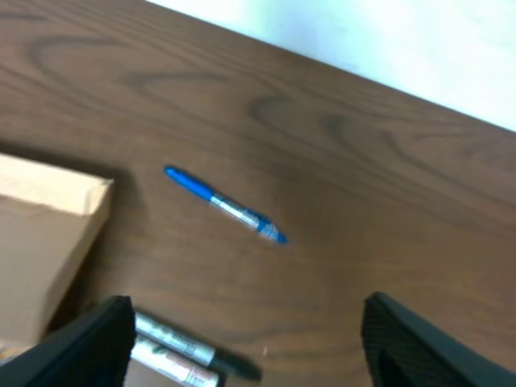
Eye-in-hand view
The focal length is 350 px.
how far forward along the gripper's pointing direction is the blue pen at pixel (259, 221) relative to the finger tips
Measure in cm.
24.4 cm more.

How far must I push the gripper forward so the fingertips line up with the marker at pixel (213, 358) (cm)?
Roughly 15.0 cm ahead of the tips.

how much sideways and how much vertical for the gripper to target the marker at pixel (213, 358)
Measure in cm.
Jog 2.9 cm to the left and 19.5 cm down.

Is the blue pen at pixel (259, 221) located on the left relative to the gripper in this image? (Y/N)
N

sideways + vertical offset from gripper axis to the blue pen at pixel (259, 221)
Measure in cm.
The sideways and vertical offset from the gripper's axis to the blue pen at pixel (259, 221) is 1.3 cm to the right and 10.7 cm down.

